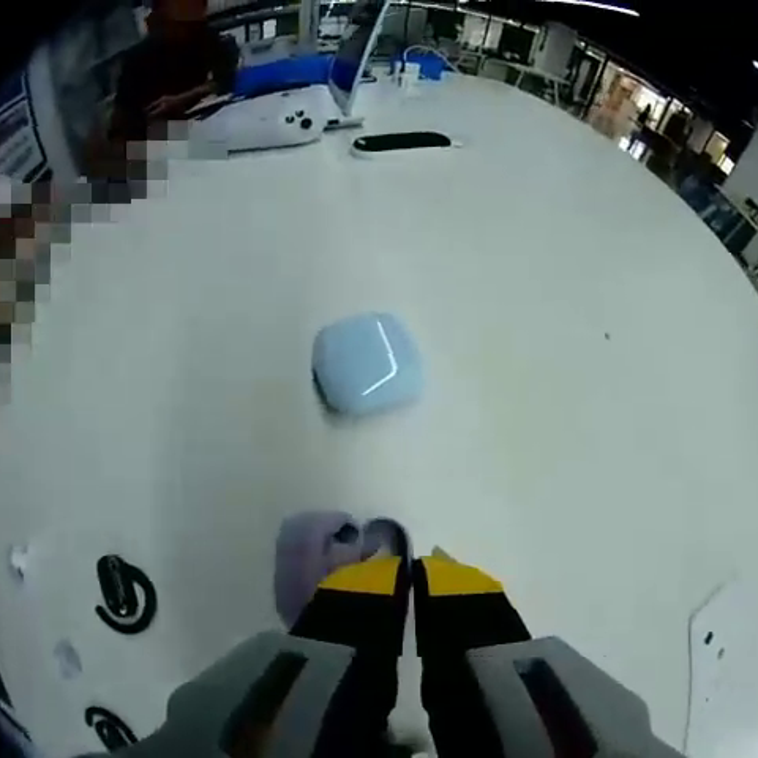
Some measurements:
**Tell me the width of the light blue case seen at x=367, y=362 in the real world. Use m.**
About 0.051 m

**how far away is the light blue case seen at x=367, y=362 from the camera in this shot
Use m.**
About 0.150 m

